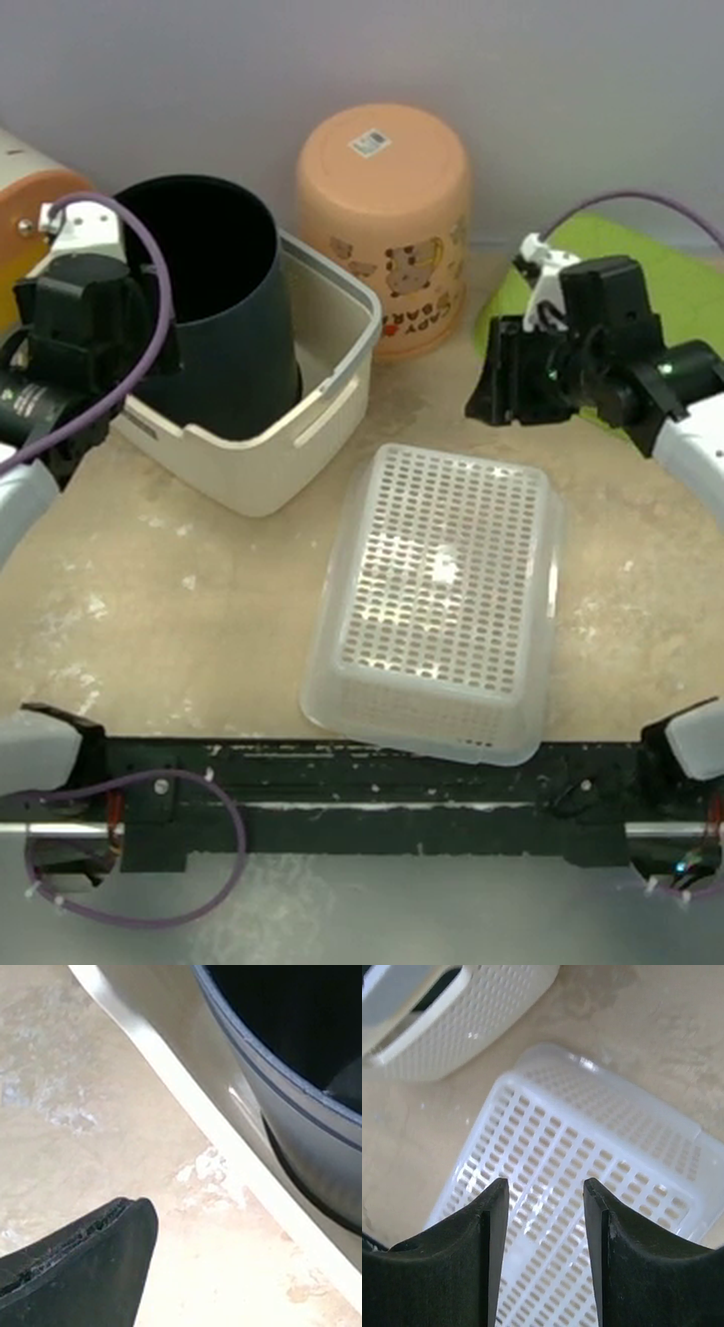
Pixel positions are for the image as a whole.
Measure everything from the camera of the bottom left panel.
### Guess how far the spot at pixel (344, 1009) is from the lens. Give it in mm.
Roughly 411 mm

### Guess how far the spot at pixel (268, 976) is from the lens. Give it in mm.
Roughly 348 mm

### Guess how far the spot at pixel (270, 983) is from the lens. Give it in mm.
Roughly 352 mm

### Guess how far the spot at pixel (147, 1024) is from the lens. Give it in mm.
Roughly 285 mm

